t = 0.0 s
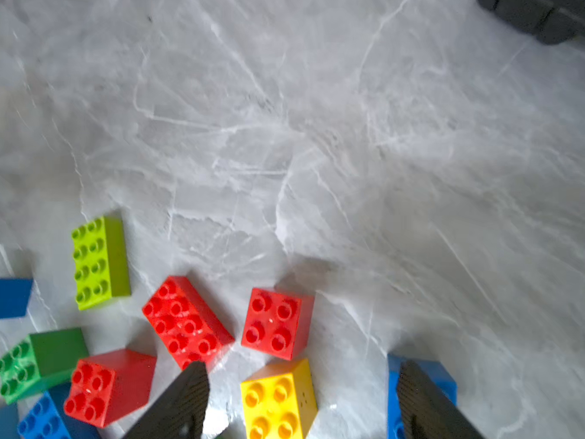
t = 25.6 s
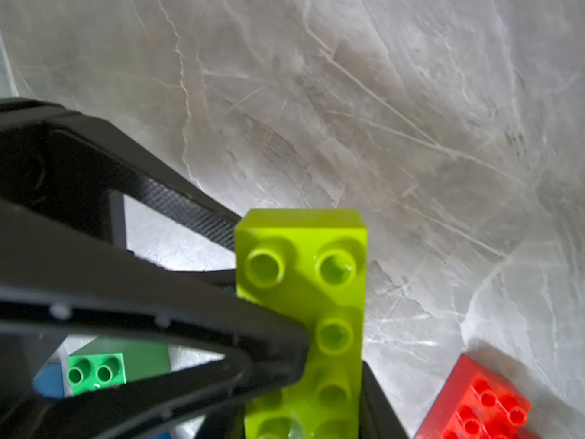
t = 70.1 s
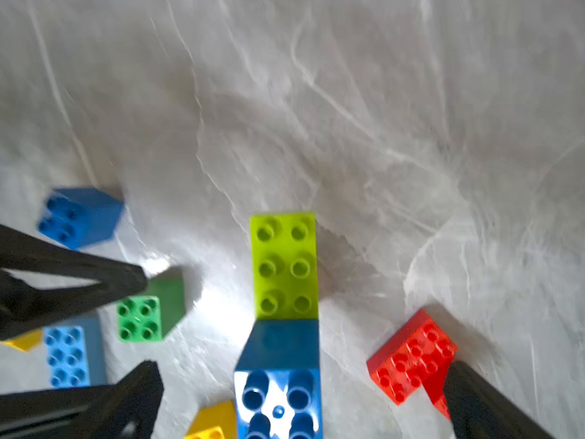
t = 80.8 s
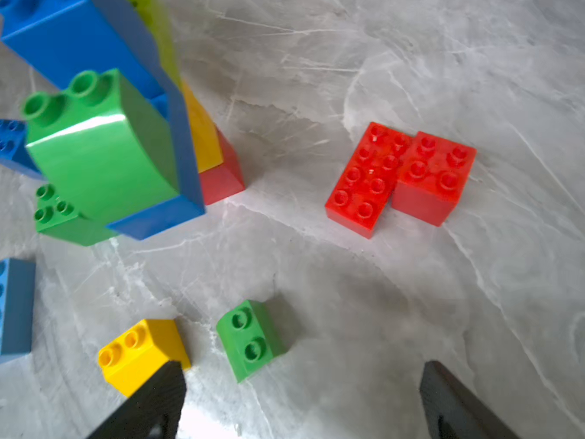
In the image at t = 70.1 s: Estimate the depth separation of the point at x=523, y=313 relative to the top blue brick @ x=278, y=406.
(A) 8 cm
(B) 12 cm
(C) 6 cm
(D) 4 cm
(B) 12 cm
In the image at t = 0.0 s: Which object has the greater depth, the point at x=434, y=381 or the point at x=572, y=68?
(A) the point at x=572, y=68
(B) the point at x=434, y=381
(A) the point at x=572, y=68
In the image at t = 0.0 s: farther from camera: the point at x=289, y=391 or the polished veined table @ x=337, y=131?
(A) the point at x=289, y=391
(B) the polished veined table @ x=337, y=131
(B) the polished veined table @ x=337, y=131
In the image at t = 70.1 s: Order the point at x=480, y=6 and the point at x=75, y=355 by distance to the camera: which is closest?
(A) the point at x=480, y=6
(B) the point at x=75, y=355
(A) the point at x=480, y=6
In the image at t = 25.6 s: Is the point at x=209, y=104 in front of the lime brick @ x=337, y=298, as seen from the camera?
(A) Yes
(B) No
(B) No
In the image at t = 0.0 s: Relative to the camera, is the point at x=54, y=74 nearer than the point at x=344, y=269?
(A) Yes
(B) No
(B) No
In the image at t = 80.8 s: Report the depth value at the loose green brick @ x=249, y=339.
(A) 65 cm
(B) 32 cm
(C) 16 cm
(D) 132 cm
(C) 16 cm
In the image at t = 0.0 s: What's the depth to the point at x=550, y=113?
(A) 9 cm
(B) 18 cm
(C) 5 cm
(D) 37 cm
(B) 18 cm
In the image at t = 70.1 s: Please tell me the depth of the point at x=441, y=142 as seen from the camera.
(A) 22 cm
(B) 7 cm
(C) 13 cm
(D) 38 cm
(A) 22 cm
